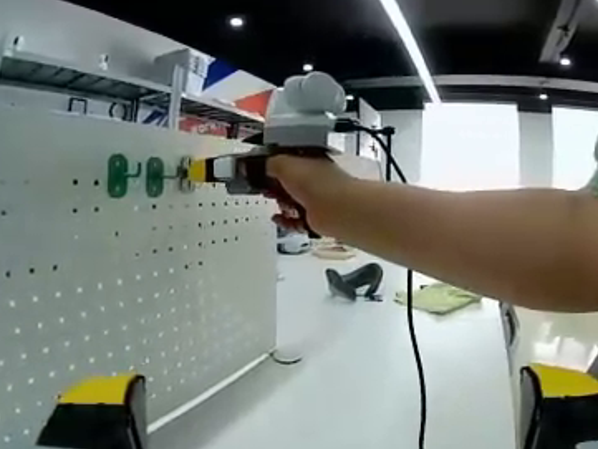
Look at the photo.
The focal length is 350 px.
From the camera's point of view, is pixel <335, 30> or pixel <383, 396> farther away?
For pixel <383, 396> versus pixel <335, 30>, the deeper object is pixel <335, 30>.

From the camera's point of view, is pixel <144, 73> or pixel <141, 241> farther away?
For pixel <141, 241> versus pixel <144, 73>, the deeper object is pixel <144, 73>.

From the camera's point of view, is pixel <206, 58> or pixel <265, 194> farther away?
For pixel <265, 194> versus pixel <206, 58>, the deeper object is pixel <206, 58>.

